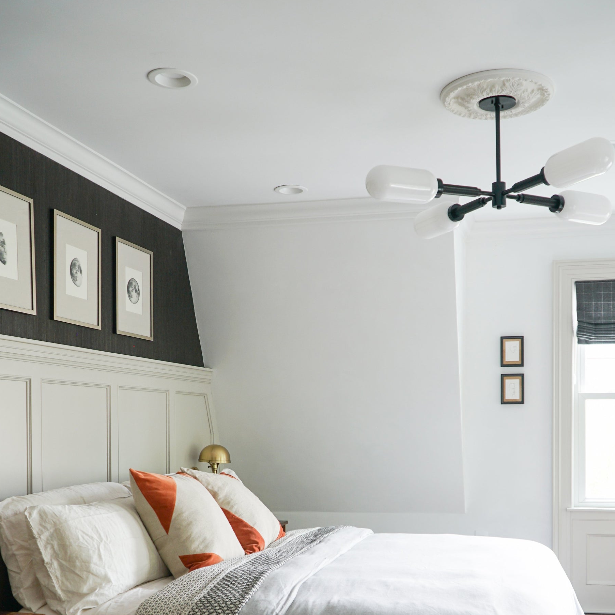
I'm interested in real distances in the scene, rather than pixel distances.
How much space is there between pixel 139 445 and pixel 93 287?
94 centimetres

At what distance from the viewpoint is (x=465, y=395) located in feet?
15.8

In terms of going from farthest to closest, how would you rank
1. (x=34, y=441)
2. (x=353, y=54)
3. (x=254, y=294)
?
(x=254, y=294) > (x=34, y=441) > (x=353, y=54)

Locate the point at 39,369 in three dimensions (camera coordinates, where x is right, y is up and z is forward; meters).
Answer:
(-1.17, -0.27, 2.95)

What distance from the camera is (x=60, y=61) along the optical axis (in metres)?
2.40

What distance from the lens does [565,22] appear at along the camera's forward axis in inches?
83.8

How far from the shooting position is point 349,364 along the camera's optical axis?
456 cm

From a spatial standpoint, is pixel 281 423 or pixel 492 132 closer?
pixel 492 132

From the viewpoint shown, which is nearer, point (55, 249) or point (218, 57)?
point (218, 57)

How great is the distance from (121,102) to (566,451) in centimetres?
366

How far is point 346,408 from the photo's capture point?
4.65 meters

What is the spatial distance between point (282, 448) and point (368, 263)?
58.7 inches

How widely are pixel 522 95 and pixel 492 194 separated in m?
0.49

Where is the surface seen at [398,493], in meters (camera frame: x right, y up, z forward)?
(0.65, -1.32, 4.79)

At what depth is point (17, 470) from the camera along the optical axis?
278cm

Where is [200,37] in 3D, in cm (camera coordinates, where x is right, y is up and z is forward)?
(-35, 89, 224)

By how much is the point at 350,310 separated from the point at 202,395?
1.18 m

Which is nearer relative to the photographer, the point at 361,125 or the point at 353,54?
the point at 353,54

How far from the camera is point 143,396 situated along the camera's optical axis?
12.5ft

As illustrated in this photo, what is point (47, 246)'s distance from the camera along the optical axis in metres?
3.09

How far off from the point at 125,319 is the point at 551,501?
312 centimetres

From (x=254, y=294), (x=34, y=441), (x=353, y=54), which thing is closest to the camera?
(x=353, y=54)

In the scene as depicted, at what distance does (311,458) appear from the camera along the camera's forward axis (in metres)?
4.82
